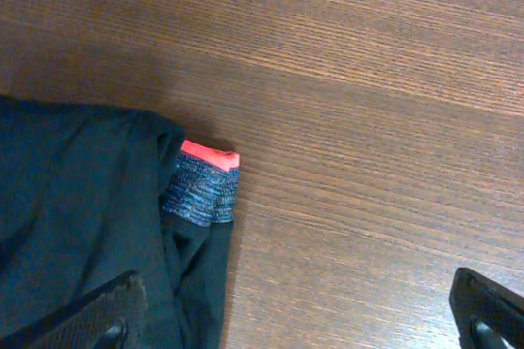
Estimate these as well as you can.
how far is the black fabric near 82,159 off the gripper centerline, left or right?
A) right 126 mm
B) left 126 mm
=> B
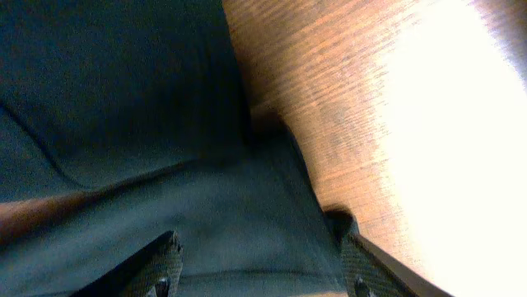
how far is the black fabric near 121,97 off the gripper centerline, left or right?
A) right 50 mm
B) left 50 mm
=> B
